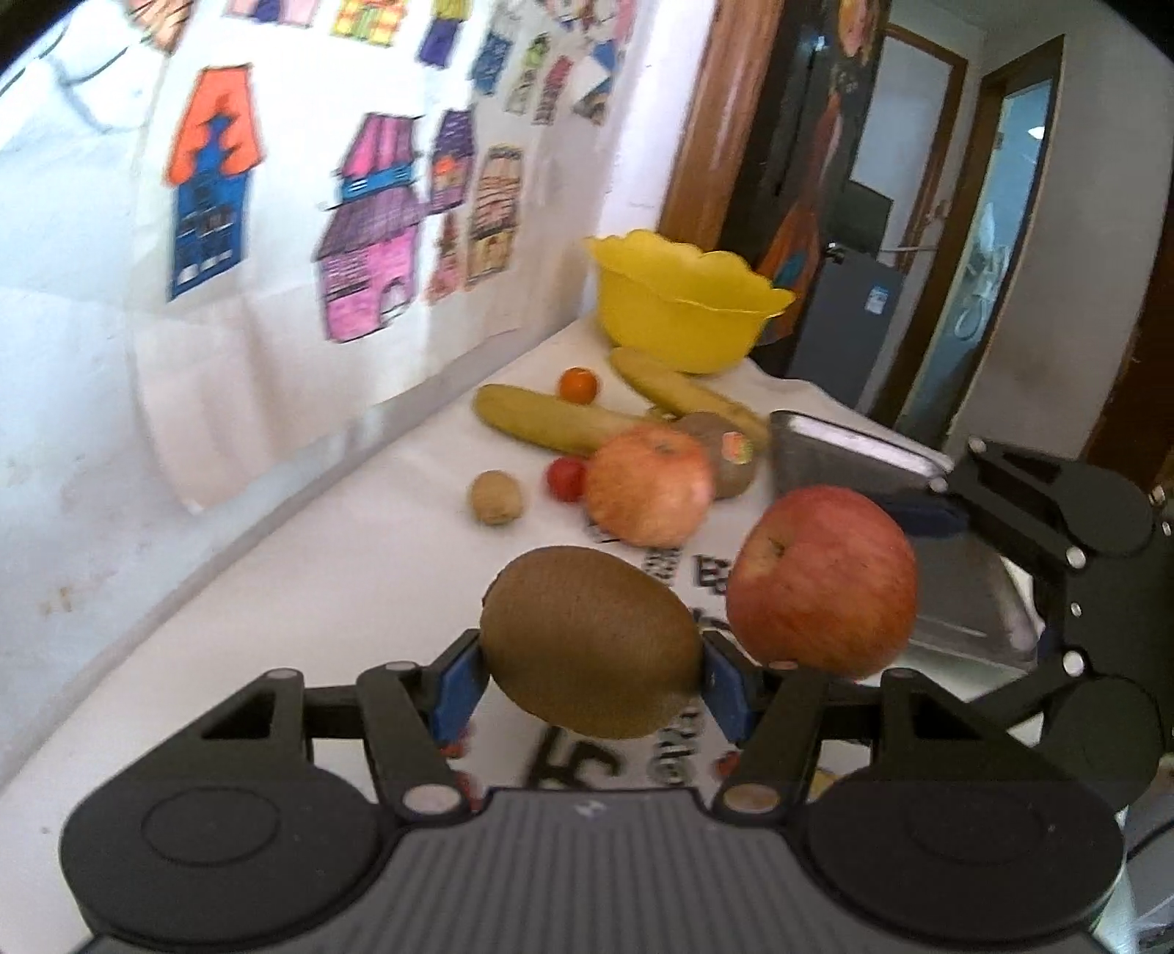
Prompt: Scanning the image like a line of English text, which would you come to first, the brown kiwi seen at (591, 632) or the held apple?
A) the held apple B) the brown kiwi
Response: B

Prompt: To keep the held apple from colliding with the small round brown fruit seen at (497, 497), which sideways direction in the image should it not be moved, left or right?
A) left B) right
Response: A

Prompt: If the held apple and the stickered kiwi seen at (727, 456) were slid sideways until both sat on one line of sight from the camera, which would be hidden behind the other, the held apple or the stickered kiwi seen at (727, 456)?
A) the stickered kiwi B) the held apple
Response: A

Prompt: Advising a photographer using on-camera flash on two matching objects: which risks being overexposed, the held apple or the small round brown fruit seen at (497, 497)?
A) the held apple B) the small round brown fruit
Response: A

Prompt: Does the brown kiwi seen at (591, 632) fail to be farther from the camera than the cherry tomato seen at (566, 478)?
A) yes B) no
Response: A

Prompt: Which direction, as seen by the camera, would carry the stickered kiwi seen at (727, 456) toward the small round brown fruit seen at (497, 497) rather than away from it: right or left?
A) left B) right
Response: A

